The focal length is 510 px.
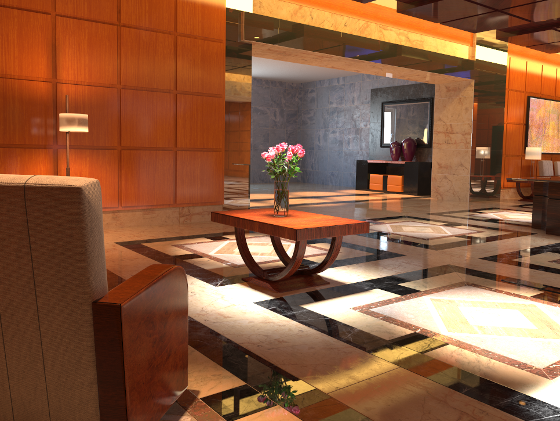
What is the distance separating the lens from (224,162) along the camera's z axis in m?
7.80

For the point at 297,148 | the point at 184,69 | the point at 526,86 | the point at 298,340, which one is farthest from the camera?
the point at 526,86

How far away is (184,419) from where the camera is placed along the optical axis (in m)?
2.06

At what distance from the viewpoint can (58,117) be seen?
6.26 meters

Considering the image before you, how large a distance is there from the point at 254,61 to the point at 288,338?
1180 cm

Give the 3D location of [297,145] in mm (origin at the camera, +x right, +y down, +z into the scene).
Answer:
(142, -523, 4120)

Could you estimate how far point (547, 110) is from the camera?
13.5m

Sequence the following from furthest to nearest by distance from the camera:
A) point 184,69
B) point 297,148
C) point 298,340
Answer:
point 184,69, point 297,148, point 298,340

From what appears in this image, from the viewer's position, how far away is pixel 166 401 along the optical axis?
6.59 ft

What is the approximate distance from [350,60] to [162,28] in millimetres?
3674

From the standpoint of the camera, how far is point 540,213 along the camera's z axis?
7504 mm

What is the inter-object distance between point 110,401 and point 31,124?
526cm

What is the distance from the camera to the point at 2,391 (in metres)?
1.80

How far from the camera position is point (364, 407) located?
2.18 m

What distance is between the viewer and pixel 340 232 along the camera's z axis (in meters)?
3.75

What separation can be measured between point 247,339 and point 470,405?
1.23 meters

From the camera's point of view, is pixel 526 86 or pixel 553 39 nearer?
pixel 553 39

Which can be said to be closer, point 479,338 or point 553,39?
point 479,338

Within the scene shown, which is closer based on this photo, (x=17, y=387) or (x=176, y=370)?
(x=17, y=387)

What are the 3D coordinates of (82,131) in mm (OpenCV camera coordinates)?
(-2180, -871, 5635)

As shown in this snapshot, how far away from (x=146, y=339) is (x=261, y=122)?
15690mm

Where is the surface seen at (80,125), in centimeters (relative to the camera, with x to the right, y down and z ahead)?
(-219, -94, 560)

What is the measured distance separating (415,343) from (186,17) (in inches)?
230
